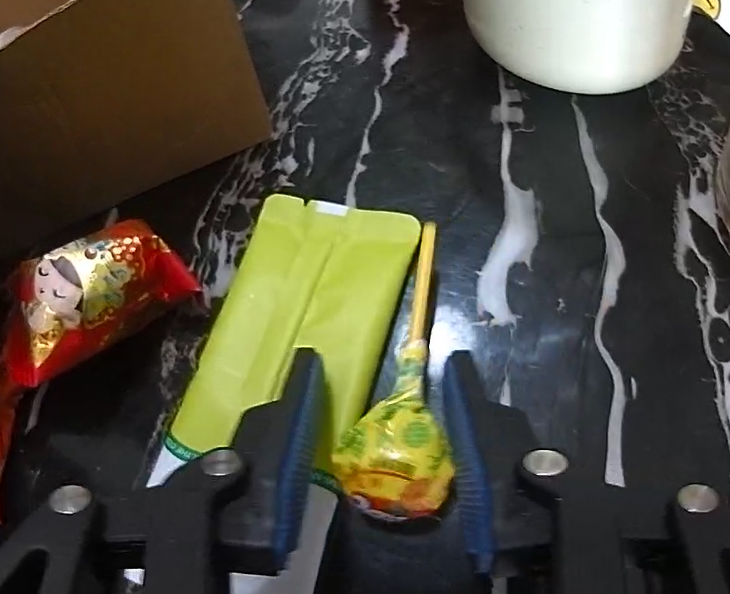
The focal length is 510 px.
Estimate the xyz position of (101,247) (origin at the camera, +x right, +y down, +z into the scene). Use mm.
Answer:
(-76, -12, 134)

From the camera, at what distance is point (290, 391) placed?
10.7cm

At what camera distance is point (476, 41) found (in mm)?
209

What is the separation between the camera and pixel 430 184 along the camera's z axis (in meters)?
0.170

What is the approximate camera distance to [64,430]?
0.143 m

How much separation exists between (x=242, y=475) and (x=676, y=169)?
0.168 meters

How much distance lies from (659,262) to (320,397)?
0.353 ft

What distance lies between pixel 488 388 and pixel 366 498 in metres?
0.045

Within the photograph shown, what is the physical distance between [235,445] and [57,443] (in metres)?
0.093

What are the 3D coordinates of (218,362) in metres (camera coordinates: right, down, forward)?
(-0.041, 0.019, 0.138)

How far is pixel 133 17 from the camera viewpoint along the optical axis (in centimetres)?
13.0

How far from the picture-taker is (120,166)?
17.6cm

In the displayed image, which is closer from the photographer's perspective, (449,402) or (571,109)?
(449,402)

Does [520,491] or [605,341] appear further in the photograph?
[605,341]

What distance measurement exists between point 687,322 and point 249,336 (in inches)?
4.96

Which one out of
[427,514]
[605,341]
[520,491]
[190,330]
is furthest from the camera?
[190,330]

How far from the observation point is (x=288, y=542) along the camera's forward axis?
74 millimetres

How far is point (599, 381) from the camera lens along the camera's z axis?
0.413ft

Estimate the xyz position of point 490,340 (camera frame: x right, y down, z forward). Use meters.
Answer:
(0.034, 0.012, 0.138)

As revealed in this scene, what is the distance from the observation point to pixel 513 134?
0.175 meters

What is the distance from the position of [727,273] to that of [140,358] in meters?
0.188

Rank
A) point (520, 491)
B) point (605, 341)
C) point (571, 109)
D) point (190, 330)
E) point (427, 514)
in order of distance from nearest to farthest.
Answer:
point (520, 491), point (427, 514), point (605, 341), point (190, 330), point (571, 109)

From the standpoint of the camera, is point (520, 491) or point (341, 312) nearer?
point (520, 491)
